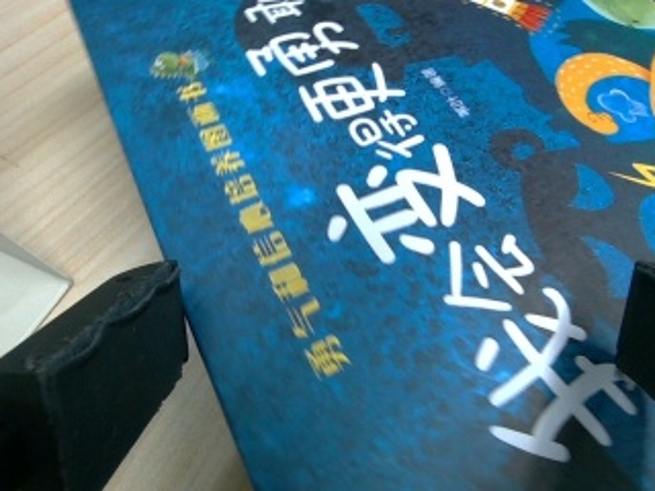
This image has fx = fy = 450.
**Question:** How far from the camera would you say point (408,442) is? (in mm) Answer in JSON.
**Answer:** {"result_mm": 81}

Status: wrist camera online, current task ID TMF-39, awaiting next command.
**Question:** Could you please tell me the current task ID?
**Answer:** TMF-39

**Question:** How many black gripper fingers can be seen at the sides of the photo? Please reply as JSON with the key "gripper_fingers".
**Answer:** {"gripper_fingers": 2}

**Question:** Guess how far point (418,41) is from the lens. (in mm) Answer in JSON.
**Answer:** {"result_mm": 155}

**Question:** Work out how far the blue book at (420,205) is from the camera's viewpoint. (in mm) Answer in JSON.
**Answer:** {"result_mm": 107}

**Question:** Length of the straight line joining the blue book at (420,205) and point (488,422)? (in mm) Answer in JSON.
**Answer:** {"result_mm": 51}

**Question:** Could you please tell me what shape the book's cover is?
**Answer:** Rectangular

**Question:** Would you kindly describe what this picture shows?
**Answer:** A dark blue illustrated book with white and yellow Chinese writing lies on a light wooden surface, with black gripper parts at the left and right edges.

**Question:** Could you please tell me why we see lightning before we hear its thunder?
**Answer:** Light travels much faster through air than sound does.

